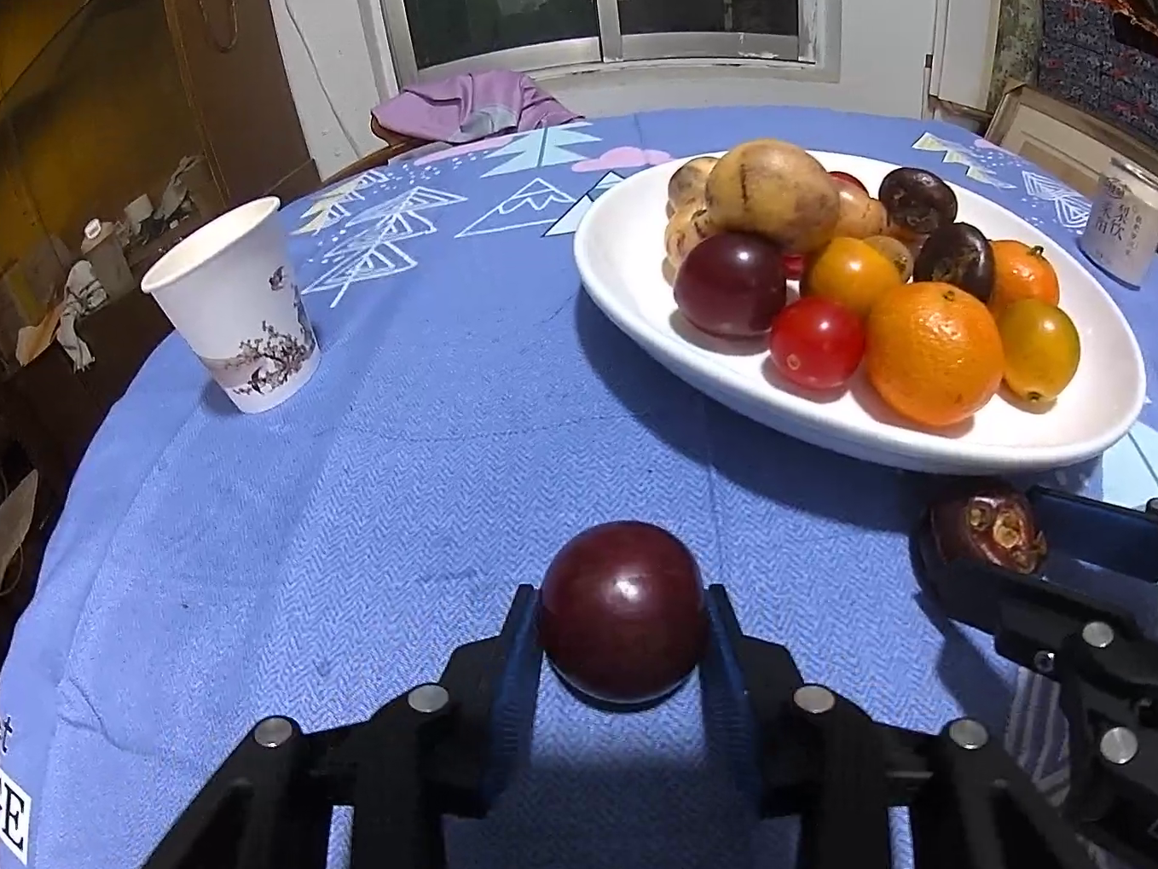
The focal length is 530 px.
measured depth of the dark red plum at pixel x=623, y=622	0.099 m.
width (the dark red plum at pixel x=623, y=622)	0.035 m.
nearer item, the purple cloth at pixel x=474, y=107 vs the blue tablecloth at pixel x=372, y=507	The blue tablecloth.
